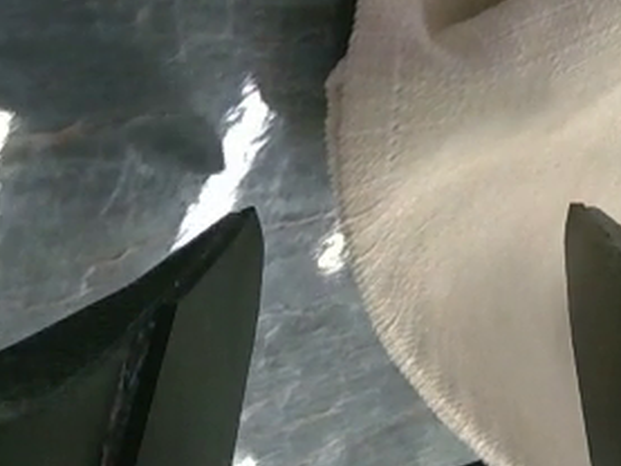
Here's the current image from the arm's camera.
Query: Tell me how far into the scene the surface at <292, 110> sits, measured from the camera. Give it in cm.
Result: 14.8 cm
Query: Which sits in front relative to the camera, the surface at <173, 308> or the surface at <3, 164>?
Result: the surface at <173, 308>
Query: Estimate, in the real 3D scene, the distance from the surface at <323, 86> to the surface at <292, 110>. Give it in cm.
Result: 0.7 cm
Query: If I drew a straight line from the surface at <167, 140> to the surface at <133, 222>, how long would it be in cm?
Result: 1.9 cm
Query: How far into the scene is the surface at <323, 86>, counting from the camera in cm?
Result: 14.6 cm
Query: What's the depth of the surface at <167, 140> in this frame in cm?
Result: 14.2 cm
Query: Find the distance between the surface at <133, 222> and the camera. Give it in cm.
Result: 15.4 cm
Query: What's the camera's distance to the surface at <252, 272> in cm?
Result: 14.5 cm
